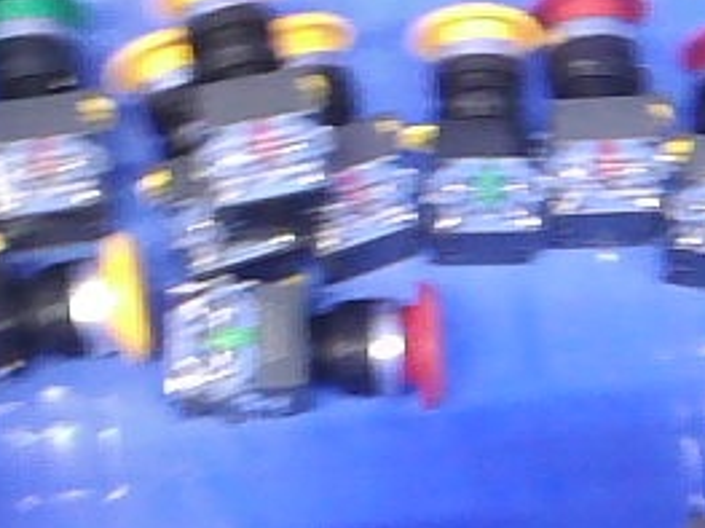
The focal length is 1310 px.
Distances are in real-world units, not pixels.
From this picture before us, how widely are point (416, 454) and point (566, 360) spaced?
5.4cm

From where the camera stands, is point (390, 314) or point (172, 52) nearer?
point (390, 314)

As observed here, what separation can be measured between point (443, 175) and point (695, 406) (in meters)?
0.100

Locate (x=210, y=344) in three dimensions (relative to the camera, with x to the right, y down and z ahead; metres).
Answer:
(-0.040, 0.023, 0.366)

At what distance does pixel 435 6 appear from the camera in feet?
1.449

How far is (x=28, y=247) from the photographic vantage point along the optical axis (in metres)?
0.385

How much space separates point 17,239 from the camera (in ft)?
1.252

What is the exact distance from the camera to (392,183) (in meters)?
0.388

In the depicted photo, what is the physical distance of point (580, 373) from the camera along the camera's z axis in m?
0.394

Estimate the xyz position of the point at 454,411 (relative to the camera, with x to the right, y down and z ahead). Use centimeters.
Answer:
(3.0, 4.4, 38.9)

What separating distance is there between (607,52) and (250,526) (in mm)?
177

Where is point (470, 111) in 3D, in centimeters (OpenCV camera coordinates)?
(3.5, -4.6, 39.7)

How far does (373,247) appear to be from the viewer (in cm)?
38.9

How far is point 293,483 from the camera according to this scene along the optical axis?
0.378 m

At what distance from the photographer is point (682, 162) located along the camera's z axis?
0.392 m

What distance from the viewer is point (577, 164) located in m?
0.389

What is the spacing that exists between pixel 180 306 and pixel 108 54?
10.6cm

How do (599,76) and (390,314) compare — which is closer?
(390,314)

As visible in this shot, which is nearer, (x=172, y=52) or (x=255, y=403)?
(x=255, y=403)

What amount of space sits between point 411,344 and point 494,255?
0.160ft

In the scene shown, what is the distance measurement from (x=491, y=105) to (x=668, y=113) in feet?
0.175
